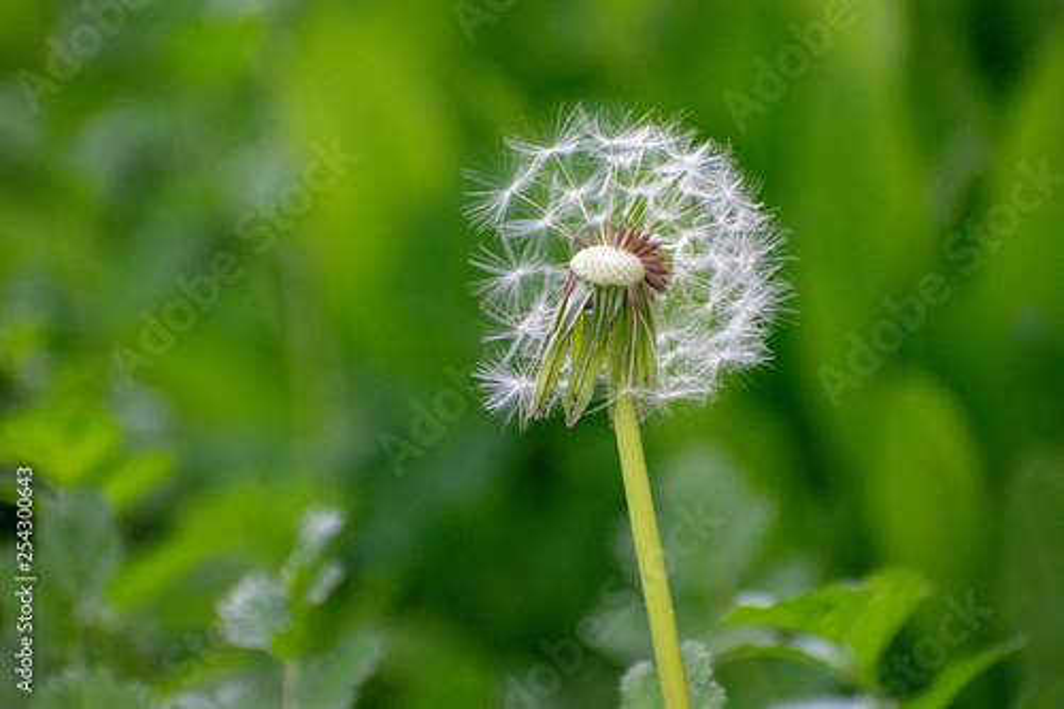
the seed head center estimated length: 0.01 m
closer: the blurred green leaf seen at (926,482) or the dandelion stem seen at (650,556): the dandelion stem
